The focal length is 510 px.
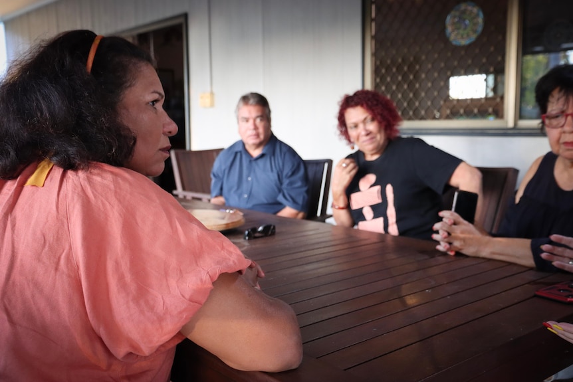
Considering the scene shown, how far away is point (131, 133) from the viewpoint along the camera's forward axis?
945mm

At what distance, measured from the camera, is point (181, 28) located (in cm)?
606

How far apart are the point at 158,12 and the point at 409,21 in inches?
133

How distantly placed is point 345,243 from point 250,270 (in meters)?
0.60

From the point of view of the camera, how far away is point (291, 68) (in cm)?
459

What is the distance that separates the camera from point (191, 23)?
5.55m

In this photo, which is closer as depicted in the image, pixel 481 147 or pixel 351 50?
pixel 481 147

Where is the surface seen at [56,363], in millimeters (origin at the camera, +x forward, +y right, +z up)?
(812, -368, -275)

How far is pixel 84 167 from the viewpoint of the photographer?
2.76ft

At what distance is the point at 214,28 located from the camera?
530cm

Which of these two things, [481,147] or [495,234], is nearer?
[495,234]

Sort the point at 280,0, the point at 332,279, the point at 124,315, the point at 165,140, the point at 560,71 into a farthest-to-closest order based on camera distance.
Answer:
the point at 280,0 → the point at 560,71 → the point at 332,279 → the point at 165,140 → the point at 124,315

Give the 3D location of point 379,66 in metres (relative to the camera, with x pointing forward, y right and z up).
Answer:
(3.89, 0.71, 0.95)

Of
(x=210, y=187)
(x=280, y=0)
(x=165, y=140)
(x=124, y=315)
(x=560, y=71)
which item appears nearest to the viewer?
(x=124, y=315)

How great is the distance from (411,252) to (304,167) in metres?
1.51

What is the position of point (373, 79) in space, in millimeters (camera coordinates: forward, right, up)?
(3912, 672, 858)

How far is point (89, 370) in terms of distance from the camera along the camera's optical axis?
2.69 feet

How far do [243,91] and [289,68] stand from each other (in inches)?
26.2

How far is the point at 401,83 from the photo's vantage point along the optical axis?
375 cm

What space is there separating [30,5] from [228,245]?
28.2 ft

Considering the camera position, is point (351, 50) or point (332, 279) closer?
point (332, 279)

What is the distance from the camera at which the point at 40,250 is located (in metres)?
0.81

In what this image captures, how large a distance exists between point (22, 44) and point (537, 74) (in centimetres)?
285
